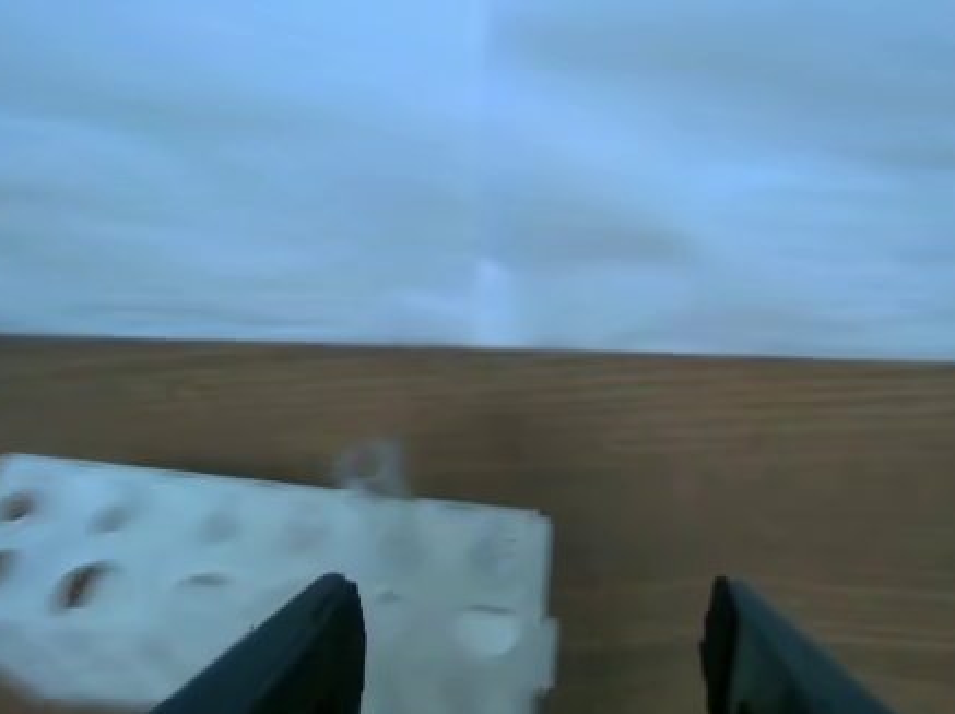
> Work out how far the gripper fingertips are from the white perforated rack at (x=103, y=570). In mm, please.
175
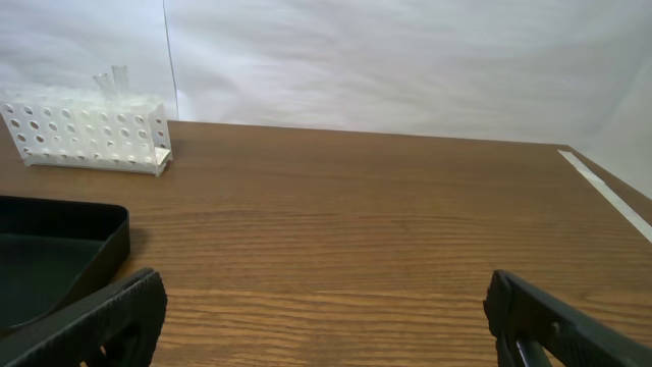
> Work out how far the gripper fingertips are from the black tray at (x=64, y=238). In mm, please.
355
